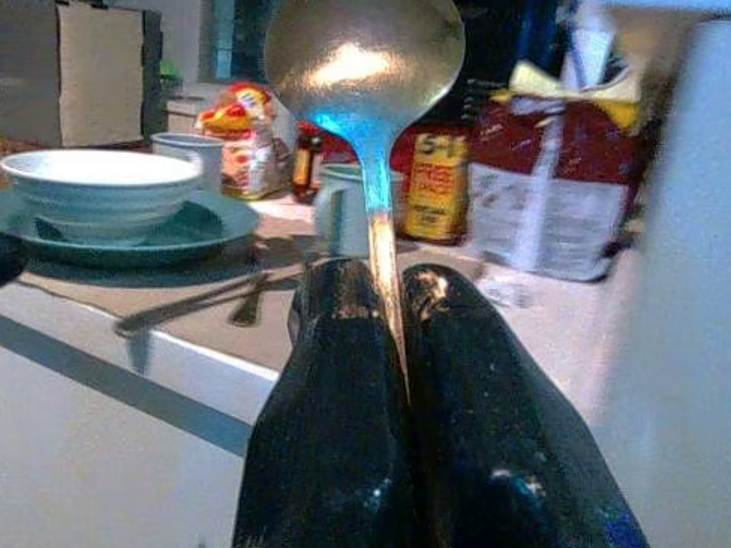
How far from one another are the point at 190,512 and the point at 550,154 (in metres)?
0.419

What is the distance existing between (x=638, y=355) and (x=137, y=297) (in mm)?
310

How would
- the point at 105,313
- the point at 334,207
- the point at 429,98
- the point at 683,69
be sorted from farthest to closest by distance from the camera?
the point at 334,207 → the point at 105,313 → the point at 683,69 → the point at 429,98

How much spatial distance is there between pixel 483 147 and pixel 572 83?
0.254m

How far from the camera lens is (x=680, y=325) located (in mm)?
228

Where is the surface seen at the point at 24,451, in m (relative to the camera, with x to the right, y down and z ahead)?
(-0.269, 0.140, 0.474)

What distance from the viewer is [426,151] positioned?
628mm

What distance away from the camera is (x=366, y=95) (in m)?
0.122

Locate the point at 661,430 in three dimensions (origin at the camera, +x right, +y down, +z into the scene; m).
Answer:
(0.113, 0.060, 0.241)

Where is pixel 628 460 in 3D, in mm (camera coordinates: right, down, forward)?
(104, 74, 249)

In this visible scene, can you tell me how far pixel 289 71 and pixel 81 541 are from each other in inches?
18.47

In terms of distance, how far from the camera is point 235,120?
2.415ft

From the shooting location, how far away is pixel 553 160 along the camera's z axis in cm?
55.8

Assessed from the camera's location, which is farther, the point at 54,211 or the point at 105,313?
the point at 54,211

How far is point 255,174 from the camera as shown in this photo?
737 millimetres

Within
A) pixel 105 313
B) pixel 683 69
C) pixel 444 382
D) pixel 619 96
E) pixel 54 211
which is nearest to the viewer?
pixel 444 382

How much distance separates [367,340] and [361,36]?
0.077 metres

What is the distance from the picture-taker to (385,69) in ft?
0.399

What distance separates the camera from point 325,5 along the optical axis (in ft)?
0.411

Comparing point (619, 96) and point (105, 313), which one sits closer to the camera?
point (105, 313)

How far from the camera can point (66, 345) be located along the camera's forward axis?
1.352ft

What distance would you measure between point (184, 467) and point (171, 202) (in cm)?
21.1

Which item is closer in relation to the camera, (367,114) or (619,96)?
(367,114)
